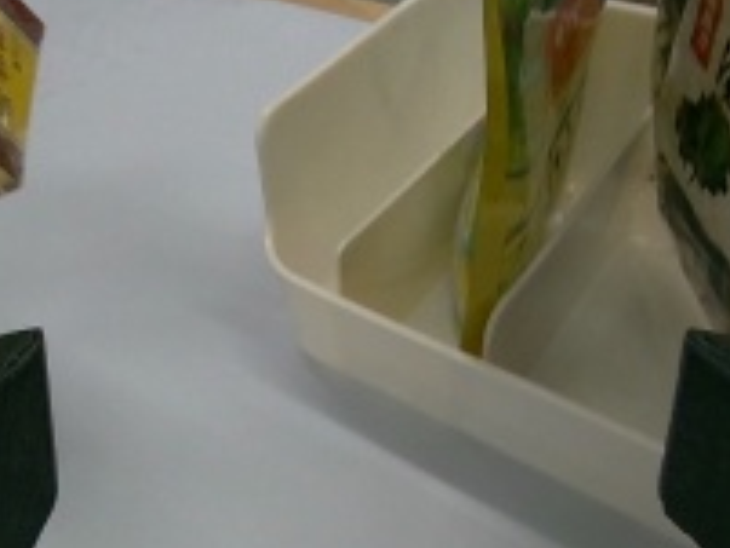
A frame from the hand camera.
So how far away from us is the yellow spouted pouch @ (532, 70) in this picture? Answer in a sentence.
It's about 0.200 metres away.
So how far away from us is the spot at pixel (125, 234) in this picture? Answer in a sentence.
It's about 0.356 metres away.
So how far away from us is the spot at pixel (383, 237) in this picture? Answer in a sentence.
It's about 0.265 metres away.
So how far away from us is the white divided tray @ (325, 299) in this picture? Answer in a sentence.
It's about 0.249 metres away.
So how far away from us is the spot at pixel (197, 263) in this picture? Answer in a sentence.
It's about 0.338 metres away.
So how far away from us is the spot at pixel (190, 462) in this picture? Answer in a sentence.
It's about 0.263 metres away.
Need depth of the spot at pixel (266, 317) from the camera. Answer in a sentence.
I'd estimate 0.314 metres.
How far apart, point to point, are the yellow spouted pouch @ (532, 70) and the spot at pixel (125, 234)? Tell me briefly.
Somewhere around 0.219 metres.
